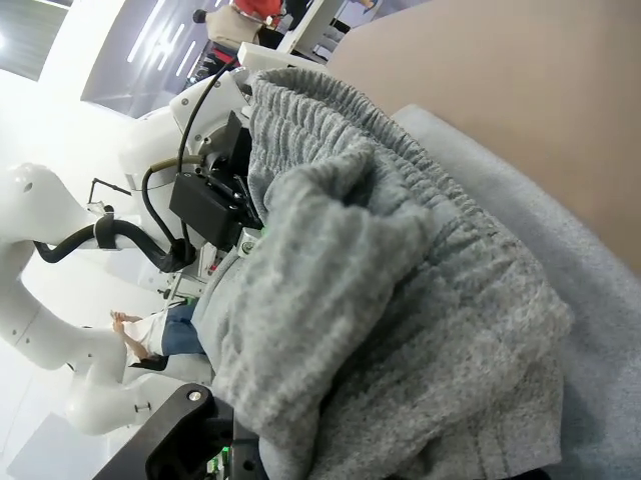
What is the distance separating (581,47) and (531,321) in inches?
7.73

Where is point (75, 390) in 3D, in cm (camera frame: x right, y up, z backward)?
(-46.7, -26.9, -54.2)

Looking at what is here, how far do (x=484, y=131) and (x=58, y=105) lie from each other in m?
4.20

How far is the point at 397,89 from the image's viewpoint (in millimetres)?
360

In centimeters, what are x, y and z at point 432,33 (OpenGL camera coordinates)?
(12.1, 23.5, -33.4)

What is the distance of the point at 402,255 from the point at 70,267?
385.7 cm

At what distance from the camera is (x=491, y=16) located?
0.814 ft

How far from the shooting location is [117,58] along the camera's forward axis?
3532mm

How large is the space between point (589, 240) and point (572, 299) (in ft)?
0.09

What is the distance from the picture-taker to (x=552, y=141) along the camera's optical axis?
0.17 m

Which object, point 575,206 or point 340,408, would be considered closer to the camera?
point 340,408

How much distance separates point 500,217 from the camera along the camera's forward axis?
0.19m

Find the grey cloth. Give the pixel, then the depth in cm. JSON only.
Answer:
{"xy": [401, 301], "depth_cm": 8.6}

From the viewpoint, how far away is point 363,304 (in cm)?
7.6

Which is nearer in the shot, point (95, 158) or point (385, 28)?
point (385, 28)

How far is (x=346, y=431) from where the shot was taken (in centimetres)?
7.8

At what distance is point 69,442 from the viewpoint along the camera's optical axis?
0.81m

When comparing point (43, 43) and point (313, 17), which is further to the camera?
point (43, 43)
